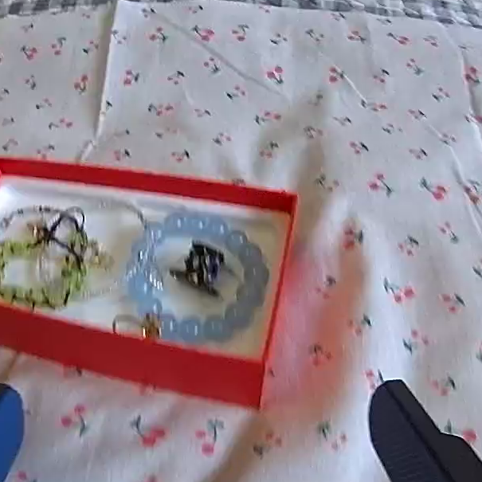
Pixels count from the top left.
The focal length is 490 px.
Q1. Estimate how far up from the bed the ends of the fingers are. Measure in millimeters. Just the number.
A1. 99

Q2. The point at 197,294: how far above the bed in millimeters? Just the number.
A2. 28

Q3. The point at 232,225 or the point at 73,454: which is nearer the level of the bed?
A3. point at 73,454

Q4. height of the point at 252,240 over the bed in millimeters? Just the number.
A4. 30

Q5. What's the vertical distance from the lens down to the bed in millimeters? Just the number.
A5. 226

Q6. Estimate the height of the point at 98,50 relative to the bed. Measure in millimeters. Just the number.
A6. 16

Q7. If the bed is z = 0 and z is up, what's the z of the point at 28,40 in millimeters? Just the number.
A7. 24

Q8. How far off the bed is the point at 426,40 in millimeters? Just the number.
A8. 21

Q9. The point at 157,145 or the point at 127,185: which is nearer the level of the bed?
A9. point at 157,145

